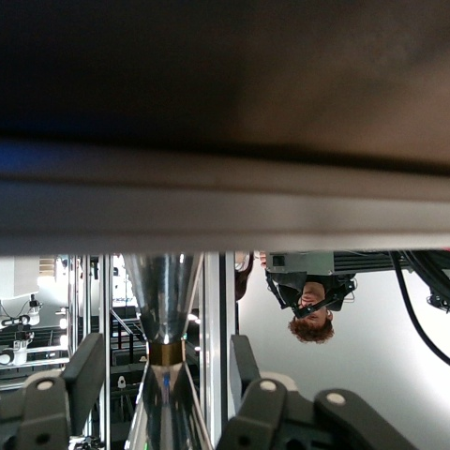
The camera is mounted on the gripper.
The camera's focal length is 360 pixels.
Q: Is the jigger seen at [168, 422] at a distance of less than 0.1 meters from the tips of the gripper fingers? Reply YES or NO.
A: YES
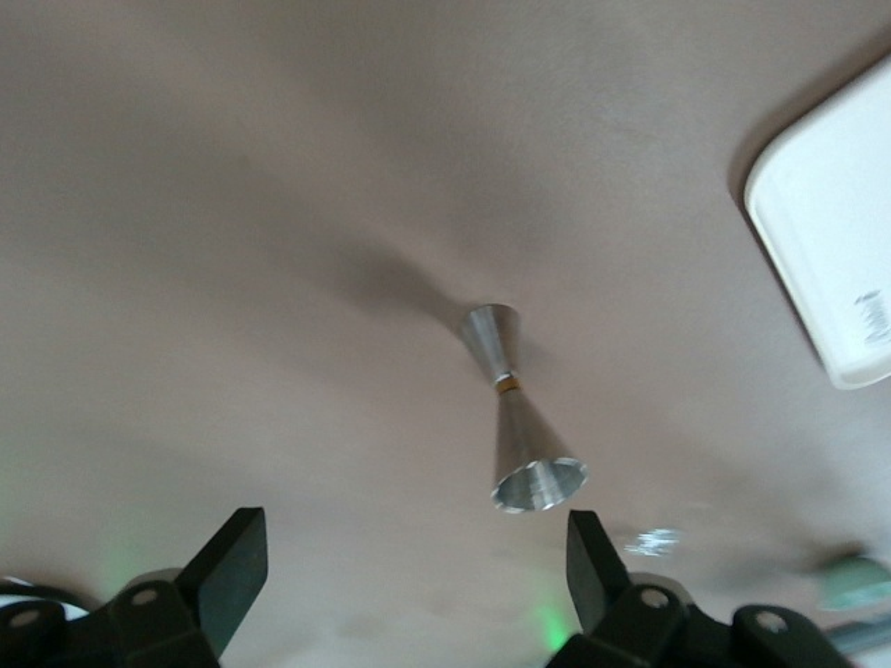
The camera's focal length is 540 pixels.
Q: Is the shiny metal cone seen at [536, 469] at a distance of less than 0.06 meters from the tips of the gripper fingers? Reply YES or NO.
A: NO
